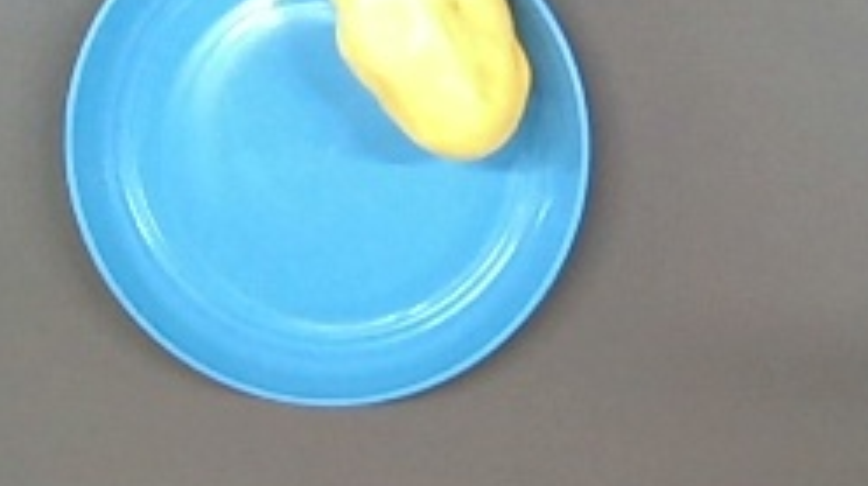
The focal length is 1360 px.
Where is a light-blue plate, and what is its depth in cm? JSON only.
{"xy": [320, 263], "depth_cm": 54.0}
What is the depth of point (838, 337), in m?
0.558
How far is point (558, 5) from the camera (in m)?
0.530
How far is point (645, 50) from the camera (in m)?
0.535
